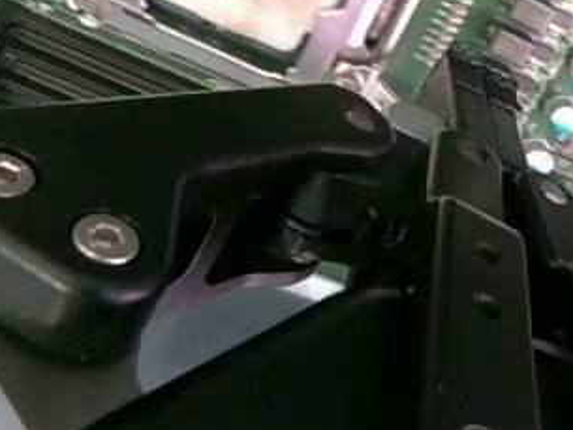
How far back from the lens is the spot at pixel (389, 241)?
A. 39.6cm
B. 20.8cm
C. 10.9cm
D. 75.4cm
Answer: C.
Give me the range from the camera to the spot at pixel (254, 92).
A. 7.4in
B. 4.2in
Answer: B.
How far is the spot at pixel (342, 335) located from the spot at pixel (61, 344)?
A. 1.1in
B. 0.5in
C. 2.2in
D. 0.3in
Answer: A.
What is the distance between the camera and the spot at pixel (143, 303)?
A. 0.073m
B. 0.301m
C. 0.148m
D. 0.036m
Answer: A.
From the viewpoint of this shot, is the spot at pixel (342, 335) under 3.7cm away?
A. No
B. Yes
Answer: A.
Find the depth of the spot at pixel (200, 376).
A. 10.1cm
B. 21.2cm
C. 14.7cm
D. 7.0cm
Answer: D.
